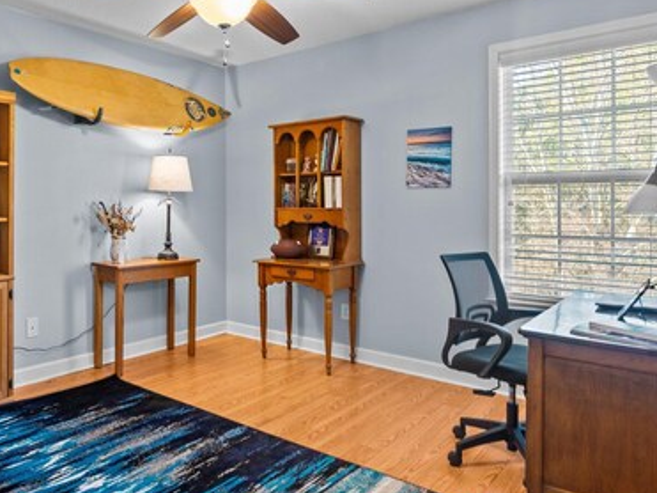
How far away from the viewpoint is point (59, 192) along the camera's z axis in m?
3.61

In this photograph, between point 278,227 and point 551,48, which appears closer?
point 551,48

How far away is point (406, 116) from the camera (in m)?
4.01

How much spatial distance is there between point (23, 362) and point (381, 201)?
9.02 feet

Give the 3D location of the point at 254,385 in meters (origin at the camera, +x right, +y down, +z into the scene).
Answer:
(-0.51, 0.92, 3.67)

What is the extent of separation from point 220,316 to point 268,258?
798 millimetres

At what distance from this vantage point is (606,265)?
3414 mm

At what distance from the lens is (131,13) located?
343cm

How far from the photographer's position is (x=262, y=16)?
8.59 ft

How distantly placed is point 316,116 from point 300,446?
2638 millimetres

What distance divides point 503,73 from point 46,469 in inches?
134

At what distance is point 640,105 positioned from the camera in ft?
10.7

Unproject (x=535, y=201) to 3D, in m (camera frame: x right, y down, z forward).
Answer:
(1.23, -0.29, 3.61)

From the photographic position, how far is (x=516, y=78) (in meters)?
3.62

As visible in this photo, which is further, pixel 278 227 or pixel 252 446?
pixel 278 227

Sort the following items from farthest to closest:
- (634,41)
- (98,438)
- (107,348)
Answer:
(107,348), (634,41), (98,438)

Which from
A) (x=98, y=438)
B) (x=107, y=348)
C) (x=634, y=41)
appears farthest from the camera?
(x=107, y=348)

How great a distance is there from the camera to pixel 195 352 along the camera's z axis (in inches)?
173

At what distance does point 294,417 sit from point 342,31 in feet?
8.91

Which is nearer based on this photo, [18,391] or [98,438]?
[98,438]

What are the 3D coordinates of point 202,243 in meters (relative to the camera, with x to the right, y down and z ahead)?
(-1.13, -0.02, 4.77)

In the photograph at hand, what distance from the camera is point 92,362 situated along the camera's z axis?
3861 millimetres

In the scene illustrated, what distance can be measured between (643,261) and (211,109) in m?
3.28
